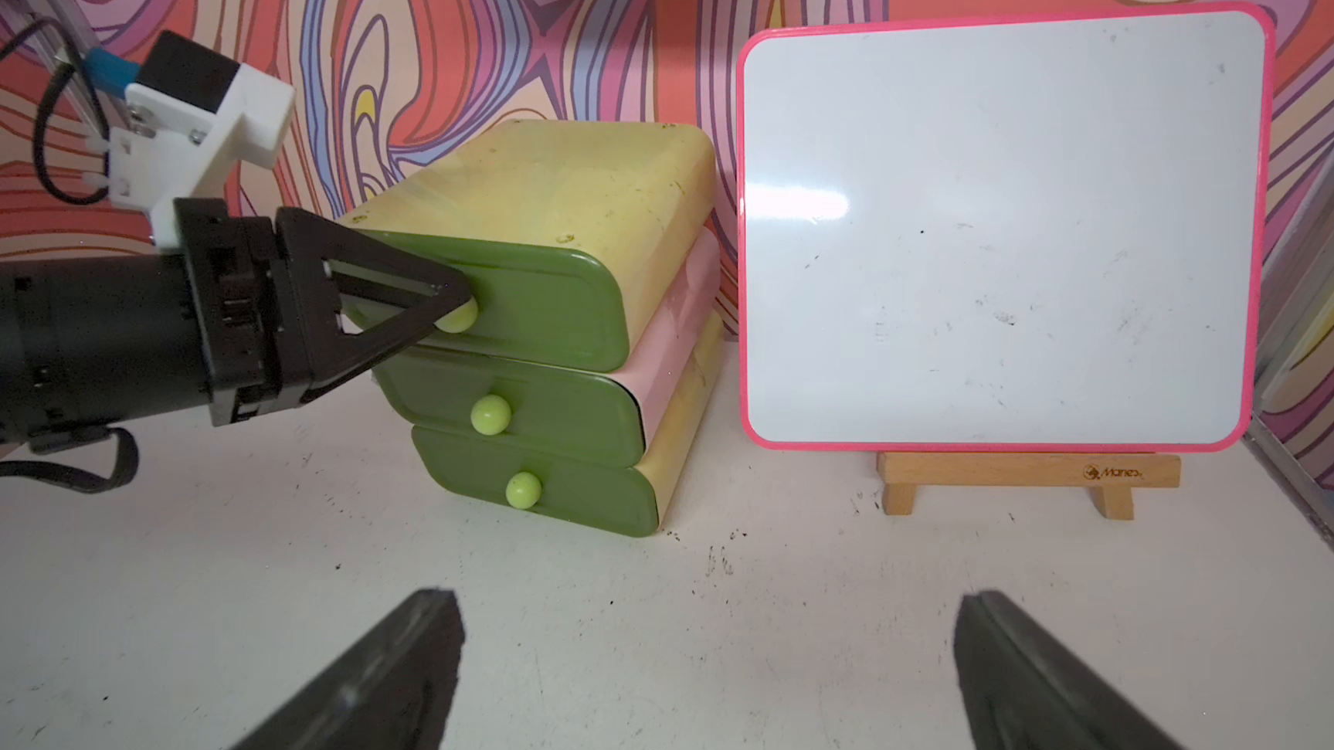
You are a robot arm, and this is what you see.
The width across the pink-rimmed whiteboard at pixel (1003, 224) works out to 34.7 cm.
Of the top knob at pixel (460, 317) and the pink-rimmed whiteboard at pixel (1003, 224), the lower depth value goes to the top knob.
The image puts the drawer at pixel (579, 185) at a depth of 32.2 cm.
